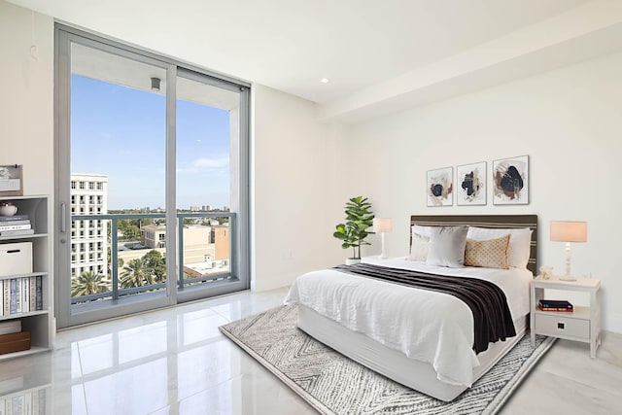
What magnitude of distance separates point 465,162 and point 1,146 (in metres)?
4.88

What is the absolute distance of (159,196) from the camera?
3959 mm

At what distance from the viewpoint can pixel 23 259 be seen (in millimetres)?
2652

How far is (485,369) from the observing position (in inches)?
89.0

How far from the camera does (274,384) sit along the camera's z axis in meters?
2.18

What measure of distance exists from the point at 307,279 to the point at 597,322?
239cm

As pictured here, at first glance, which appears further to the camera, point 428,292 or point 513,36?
point 513,36

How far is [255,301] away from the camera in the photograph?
4.12 m

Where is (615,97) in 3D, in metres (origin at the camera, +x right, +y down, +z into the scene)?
(2.93, -1.06, 3.07)

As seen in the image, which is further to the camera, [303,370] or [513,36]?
[513,36]

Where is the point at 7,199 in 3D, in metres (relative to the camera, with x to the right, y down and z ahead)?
(-2.52, -0.06, 2.64)

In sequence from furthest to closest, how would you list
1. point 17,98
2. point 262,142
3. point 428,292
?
point 262,142 → point 17,98 → point 428,292

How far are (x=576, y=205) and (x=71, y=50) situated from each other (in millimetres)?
5492

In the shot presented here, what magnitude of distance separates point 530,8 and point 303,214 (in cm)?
366

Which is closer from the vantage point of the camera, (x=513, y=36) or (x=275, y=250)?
(x=513, y=36)

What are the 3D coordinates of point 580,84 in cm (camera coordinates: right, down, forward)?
(276, -126, 326)

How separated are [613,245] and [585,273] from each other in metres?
0.37

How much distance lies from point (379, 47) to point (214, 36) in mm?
1760

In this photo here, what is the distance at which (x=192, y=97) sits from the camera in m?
4.43

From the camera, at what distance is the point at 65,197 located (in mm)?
3219

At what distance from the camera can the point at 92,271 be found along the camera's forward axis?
358 cm

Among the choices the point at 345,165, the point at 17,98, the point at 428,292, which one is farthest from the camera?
the point at 345,165

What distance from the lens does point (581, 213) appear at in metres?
3.25
